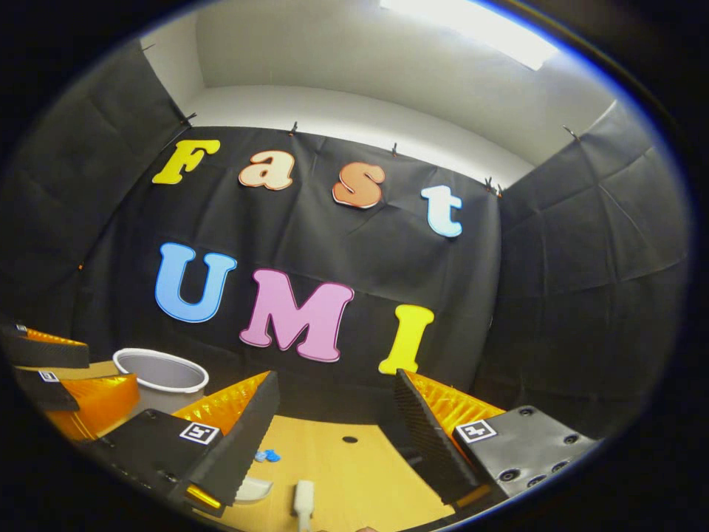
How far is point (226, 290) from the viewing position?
2.432ft

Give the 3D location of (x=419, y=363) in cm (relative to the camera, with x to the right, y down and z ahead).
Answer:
(26.6, 43.2, 84.1)

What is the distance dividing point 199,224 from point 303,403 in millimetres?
872

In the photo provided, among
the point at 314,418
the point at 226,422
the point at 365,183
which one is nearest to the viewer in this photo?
the point at 226,422

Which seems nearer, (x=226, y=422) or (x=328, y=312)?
(x=226, y=422)

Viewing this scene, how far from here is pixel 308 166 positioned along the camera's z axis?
0.96 metres

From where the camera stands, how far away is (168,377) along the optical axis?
410mm

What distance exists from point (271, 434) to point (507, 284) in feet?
3.85

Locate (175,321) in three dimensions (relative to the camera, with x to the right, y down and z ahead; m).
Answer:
(-0.649, 0.227, 0.660)

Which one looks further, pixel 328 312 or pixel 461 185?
pixel 461 185

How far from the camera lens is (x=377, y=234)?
3.059 ft

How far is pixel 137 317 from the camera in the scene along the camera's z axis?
615 mm

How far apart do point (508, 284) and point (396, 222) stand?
622 millimetres

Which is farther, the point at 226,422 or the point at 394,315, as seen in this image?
the point at 394,315

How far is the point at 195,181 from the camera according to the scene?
0.83 metres

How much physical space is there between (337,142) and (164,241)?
0.97 metres

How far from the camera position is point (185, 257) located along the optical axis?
0.73 metres

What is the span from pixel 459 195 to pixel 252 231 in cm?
103.1

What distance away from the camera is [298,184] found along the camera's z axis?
2.982ft

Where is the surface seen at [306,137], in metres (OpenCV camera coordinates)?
(-0.233, -0.751, 1.034)

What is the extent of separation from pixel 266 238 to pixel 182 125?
50.46 inches

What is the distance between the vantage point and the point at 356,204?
95.7cm

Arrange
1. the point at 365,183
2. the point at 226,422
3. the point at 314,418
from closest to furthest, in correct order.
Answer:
1. the point at 226,422
2. the point at 314,418
3. the point at 365,183
